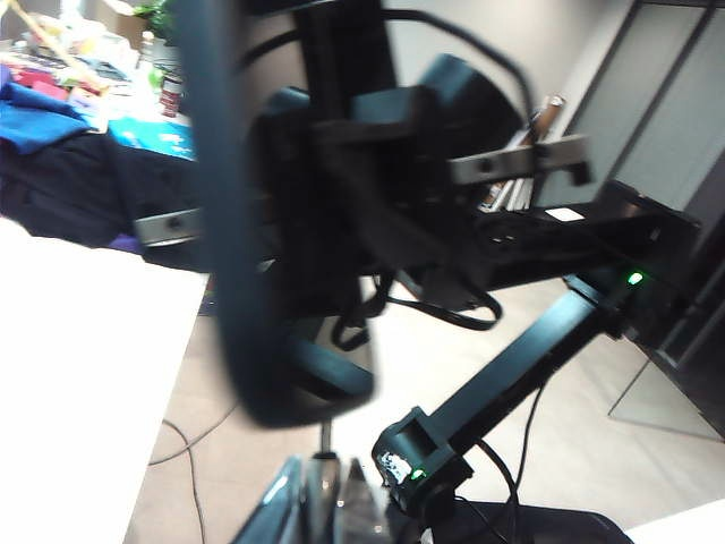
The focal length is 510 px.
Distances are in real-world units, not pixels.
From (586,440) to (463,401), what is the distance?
7.255 feet

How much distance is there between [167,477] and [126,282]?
2.867ft

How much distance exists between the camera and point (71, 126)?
866 millimetres

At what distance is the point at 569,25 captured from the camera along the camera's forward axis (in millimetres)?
4662

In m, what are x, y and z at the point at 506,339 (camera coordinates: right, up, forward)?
(0.822, -0.403, 3.140)

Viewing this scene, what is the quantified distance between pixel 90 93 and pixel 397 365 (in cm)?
171.3

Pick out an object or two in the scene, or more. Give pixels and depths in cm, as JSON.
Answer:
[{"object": "blurred black phone", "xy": [245, 227], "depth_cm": 6.9}]

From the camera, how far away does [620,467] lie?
2391 mm

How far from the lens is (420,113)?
17.6 centimetres

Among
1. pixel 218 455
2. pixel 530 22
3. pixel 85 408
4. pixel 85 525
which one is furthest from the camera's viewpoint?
pixel 530 22

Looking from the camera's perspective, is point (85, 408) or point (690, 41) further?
point (690, 41)

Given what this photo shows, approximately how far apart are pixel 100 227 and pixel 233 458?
97.2cm

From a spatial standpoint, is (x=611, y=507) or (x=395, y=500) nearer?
(x=395, y=500)

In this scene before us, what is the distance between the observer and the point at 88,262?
75.4 cm

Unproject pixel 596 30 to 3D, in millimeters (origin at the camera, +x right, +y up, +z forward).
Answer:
(2068, 2246, 4770)

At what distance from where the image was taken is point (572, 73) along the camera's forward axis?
4932mm

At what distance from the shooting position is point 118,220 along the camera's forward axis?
31.97 inches

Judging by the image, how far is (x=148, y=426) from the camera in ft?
1.791
